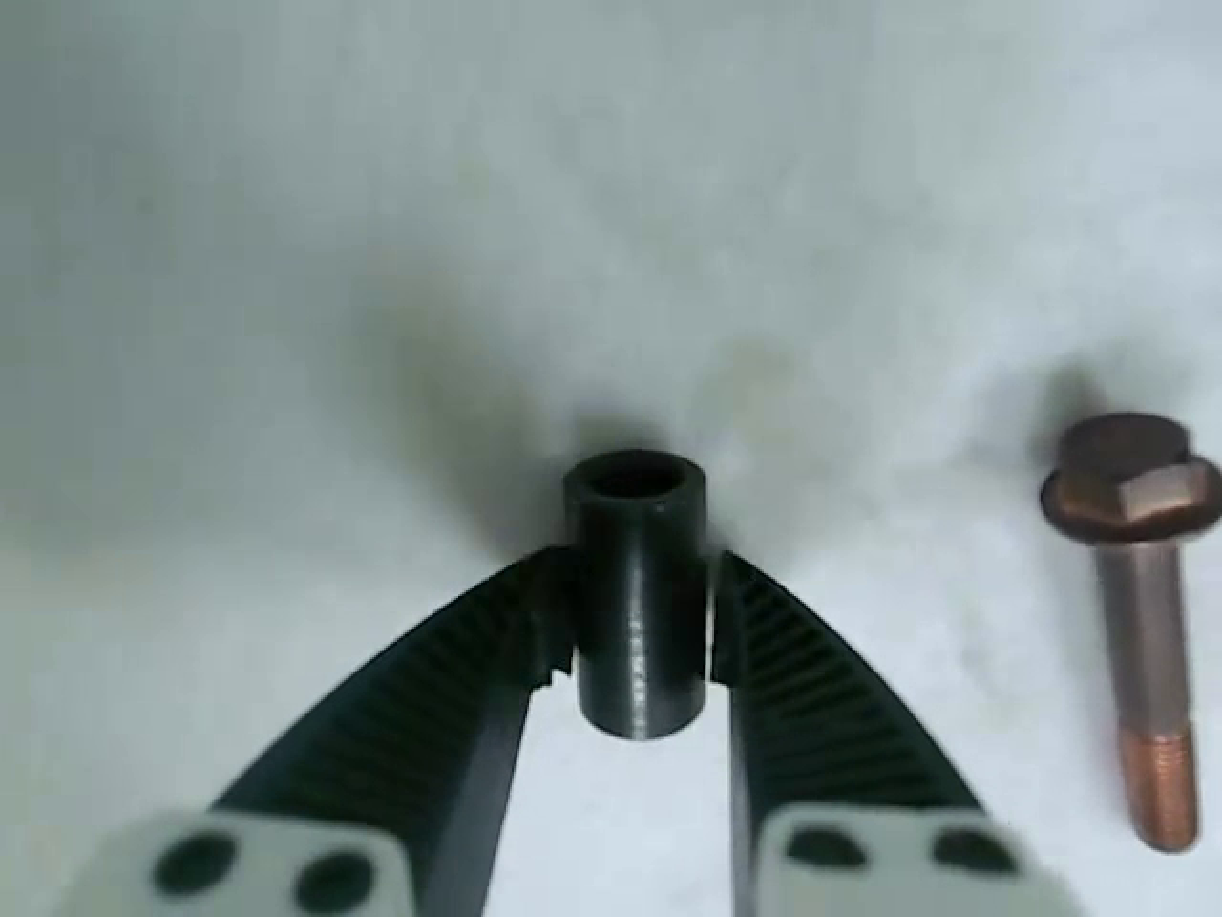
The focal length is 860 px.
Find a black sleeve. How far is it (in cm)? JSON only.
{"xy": [638, 574], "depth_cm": 12.3}
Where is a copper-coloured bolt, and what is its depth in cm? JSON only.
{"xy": [1142, 631], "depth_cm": 12.6}
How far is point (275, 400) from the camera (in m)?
0.129
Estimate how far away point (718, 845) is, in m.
0.165
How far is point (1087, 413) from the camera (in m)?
0.128
